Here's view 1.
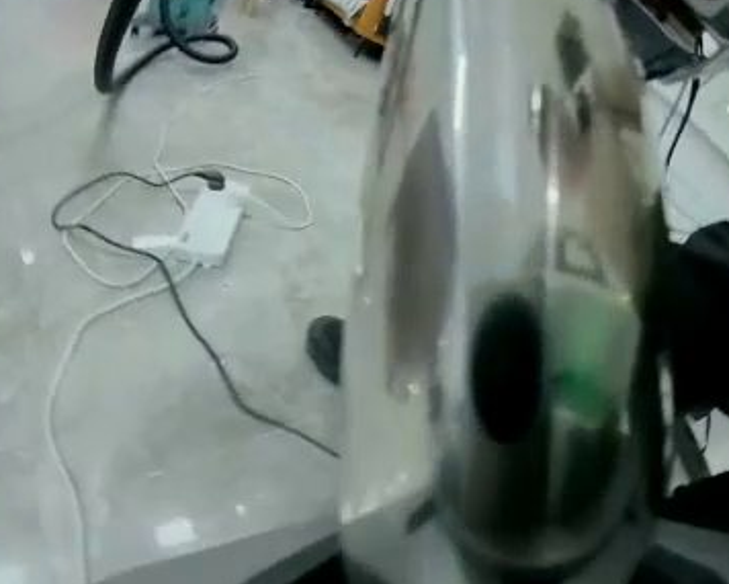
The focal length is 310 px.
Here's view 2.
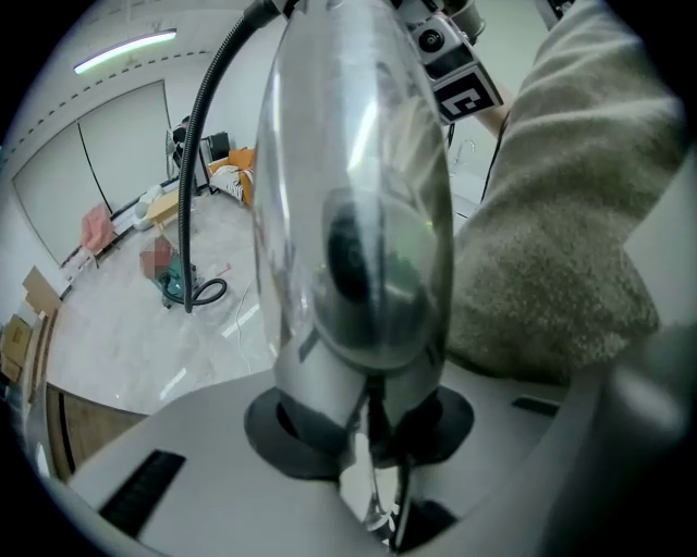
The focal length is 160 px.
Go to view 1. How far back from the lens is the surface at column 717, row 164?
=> 498 millimetres
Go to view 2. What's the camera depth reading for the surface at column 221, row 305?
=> 995 millimetres
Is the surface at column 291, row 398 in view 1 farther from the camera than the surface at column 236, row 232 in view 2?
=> Nope
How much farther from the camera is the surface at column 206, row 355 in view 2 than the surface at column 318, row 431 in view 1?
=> 320 millimetres
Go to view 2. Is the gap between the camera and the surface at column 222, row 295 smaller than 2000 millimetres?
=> Yep
